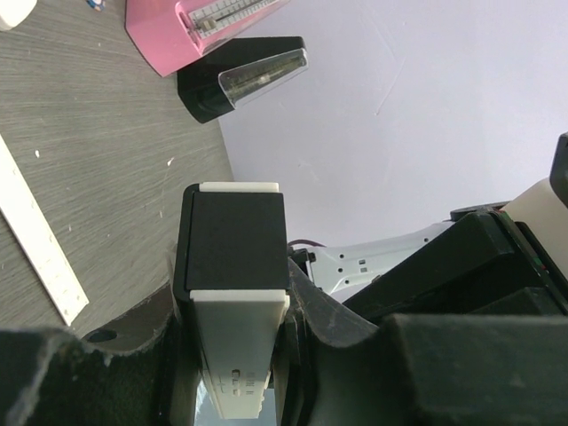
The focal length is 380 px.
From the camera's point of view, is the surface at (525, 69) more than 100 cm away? No
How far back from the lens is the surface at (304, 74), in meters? 0.764
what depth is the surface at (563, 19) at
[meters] 0.705
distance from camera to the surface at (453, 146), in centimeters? 78.3
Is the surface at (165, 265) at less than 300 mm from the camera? No
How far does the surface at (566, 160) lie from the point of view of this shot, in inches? 6.1
